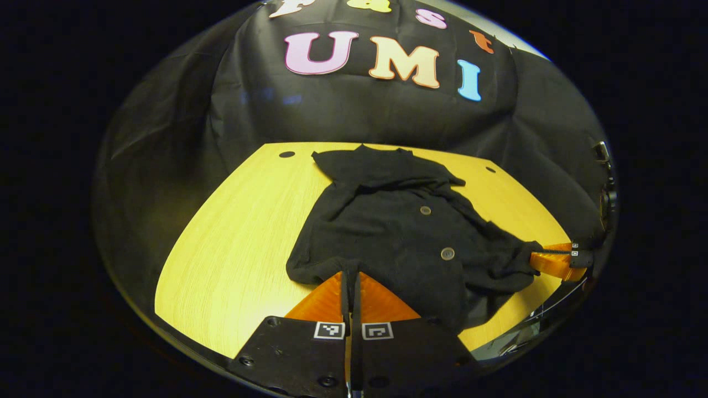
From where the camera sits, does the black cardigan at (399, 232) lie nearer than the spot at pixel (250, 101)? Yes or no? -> Yes
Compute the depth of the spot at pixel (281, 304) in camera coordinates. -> 15.3 cm
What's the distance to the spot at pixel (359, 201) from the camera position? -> 31.7 cm
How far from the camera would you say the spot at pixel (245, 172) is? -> 40.2 cm
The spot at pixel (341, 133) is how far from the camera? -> 70.8 cm
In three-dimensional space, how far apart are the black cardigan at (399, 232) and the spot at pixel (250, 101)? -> 82.3 cm
